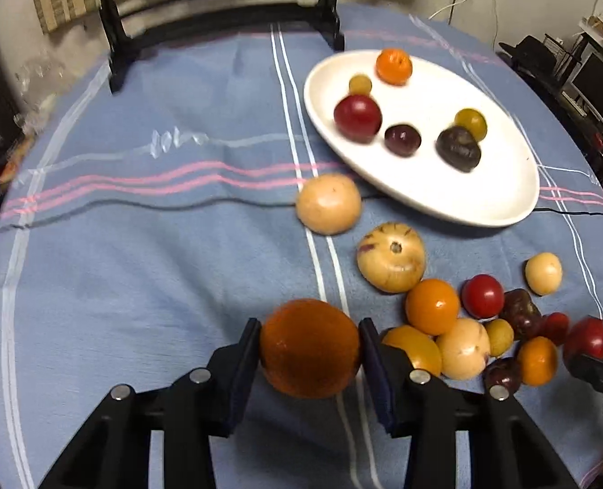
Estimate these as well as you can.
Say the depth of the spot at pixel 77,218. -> I'd estimate 7.2 inches.
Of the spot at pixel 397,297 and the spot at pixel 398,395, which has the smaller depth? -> It looks like the spot at pixel 398,395 is nearer.
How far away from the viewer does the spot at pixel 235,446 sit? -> The spot at pixel 235,446 sits about 4.9 inches away.
